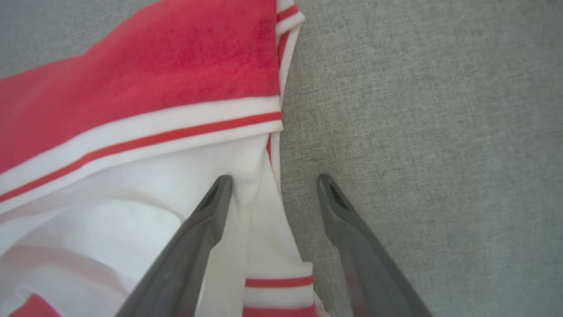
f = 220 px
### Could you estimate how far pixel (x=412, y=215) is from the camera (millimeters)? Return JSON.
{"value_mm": 104}

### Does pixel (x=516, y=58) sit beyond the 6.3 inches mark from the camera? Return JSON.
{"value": false}

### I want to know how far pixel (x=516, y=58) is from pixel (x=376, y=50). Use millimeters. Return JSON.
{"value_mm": 62}

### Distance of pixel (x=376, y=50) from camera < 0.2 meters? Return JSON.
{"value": true}

